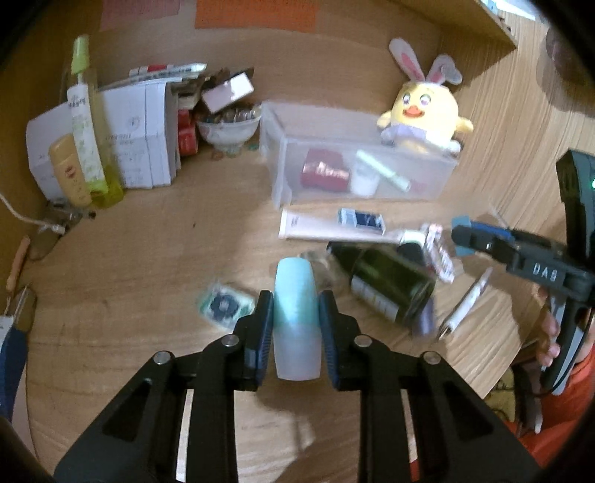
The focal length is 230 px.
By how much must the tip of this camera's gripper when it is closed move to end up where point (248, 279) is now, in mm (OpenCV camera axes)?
(-37, -5, 44)

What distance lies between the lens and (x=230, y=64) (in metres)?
0.29

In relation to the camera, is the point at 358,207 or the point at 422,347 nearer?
the point at 422,347

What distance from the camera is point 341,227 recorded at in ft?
0.70

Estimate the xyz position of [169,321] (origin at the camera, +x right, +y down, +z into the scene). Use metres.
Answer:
(-0.092, 0.058, 0.138)

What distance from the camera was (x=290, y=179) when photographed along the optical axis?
8.70 inches

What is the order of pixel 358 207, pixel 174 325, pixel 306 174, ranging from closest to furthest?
pixel 174 325 < pixel 306 174 < pixel 358 207

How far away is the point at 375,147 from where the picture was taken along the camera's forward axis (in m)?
0.21

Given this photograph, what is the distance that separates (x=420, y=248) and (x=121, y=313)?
256 millimetres

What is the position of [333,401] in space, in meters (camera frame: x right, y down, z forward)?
(0.022, 0.100, 0.115)

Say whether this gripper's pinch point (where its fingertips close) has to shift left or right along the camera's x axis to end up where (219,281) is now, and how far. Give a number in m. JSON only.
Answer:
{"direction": "left", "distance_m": 0.060}

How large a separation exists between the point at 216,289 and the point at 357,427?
13.1 centimetres

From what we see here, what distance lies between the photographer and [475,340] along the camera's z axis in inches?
5.76

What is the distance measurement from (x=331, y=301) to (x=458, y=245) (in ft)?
0.47

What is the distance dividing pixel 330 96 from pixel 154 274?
1.415ft

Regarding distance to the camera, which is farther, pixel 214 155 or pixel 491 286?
pixel 214 155

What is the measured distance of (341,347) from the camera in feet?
0.24

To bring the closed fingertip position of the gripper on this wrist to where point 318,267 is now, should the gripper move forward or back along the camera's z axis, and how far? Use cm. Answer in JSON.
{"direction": "forward", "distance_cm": 4.6}

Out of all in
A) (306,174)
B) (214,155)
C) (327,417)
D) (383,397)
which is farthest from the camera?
(214,155)

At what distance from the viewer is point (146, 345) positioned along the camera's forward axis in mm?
121

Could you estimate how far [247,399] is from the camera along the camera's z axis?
0.11m

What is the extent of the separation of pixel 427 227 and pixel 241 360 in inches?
9.49

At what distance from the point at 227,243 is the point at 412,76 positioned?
503 millimetres

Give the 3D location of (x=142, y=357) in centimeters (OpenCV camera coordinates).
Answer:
(-10.5, 7.9, 11.4)

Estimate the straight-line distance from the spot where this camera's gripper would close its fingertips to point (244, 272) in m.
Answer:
0.06

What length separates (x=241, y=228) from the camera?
0.700 ft

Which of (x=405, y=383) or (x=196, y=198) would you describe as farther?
(x=196, y=198)
